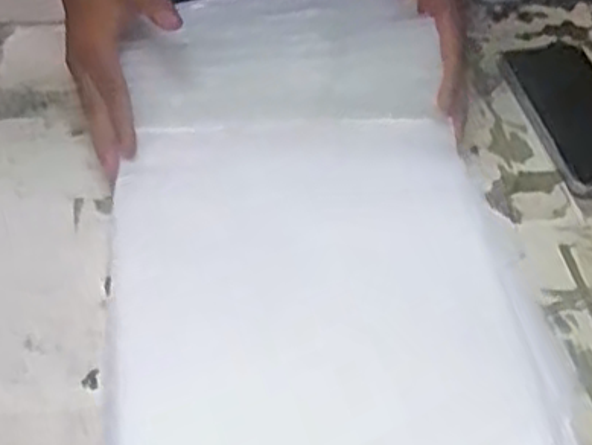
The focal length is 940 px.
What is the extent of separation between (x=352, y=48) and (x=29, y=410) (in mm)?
338

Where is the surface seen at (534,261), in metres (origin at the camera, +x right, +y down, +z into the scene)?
(0.170, 0.027, 0.667)

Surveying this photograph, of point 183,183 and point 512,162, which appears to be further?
point 512,162

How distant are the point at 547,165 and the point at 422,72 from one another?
0.127m

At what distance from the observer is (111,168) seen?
680mm

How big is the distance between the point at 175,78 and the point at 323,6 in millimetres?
132

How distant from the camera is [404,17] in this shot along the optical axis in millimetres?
698

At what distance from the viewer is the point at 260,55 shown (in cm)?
68.9

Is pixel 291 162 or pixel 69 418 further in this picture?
pixel 291 162

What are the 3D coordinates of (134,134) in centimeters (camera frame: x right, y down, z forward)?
(-11.7, -6.3, 67.8)

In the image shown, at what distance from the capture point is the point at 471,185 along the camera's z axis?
2.280ft

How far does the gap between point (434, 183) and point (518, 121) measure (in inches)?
4.71

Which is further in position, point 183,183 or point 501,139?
point 501,139

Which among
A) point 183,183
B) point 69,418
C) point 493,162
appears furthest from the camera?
point 493,162

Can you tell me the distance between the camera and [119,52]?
691 mm

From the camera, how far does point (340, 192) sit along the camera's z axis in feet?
2.189

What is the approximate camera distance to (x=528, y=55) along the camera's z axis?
808 mm

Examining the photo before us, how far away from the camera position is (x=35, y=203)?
0.677 meters

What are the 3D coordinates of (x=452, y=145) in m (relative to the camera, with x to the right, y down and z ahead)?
(0.119, -0.058, 0.706)

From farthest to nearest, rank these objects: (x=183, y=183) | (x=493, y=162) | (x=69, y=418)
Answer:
1. (x=493, y=162)
2. (x=183, y=183)
3. (x=69, y=418)

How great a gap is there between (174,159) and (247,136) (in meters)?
0.055

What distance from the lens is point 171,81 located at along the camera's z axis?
0.679 metres

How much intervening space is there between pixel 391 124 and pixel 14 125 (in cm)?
28.3
